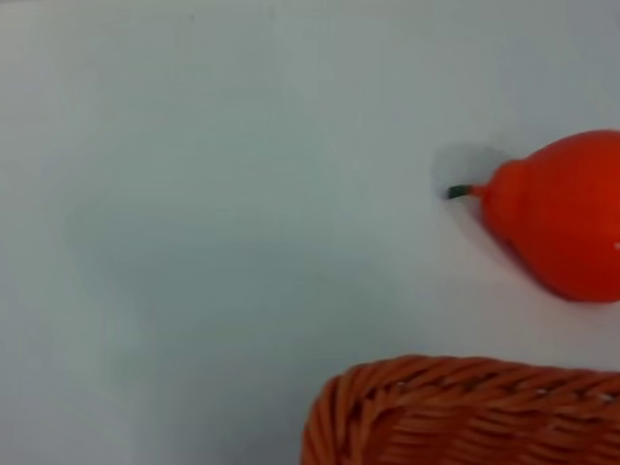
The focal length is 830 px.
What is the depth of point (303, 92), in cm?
43.0
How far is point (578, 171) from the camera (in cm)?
36.8
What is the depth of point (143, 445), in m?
0.287
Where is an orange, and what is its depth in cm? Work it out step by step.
Position in the image: (579, 214)
Endpoints: (550, 144), (550, 290)
Size in pixels = 290 - 144 = 146 px
Real size ≈ 6.8 cm
Distance from the camera = focal length · real size / size in pixels = 830 · 6.8 / 146 = 38.7 cm
